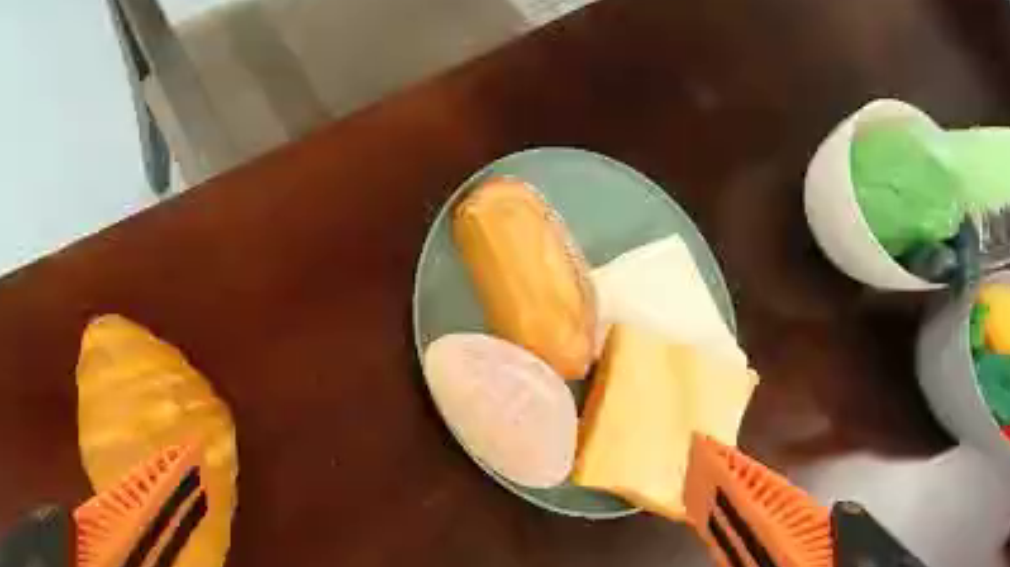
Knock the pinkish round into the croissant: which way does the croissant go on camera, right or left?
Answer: left
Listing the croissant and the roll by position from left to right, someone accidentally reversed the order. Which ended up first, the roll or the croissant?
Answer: the roll
